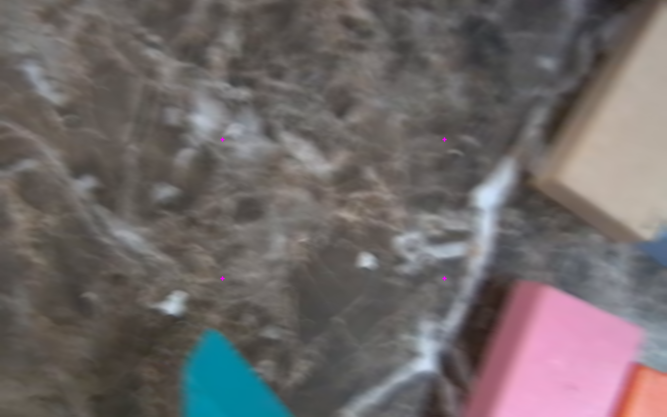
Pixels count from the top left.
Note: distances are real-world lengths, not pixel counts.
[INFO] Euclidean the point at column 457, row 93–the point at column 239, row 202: 69 mm
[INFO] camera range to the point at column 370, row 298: 145 mm
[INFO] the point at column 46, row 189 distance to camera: 135 mm
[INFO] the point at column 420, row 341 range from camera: 146 mm
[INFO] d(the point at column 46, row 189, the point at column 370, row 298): 98 mm
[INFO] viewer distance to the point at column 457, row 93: 153 mm
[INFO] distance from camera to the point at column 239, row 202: 142 mm
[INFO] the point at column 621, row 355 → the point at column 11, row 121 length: 176 mm
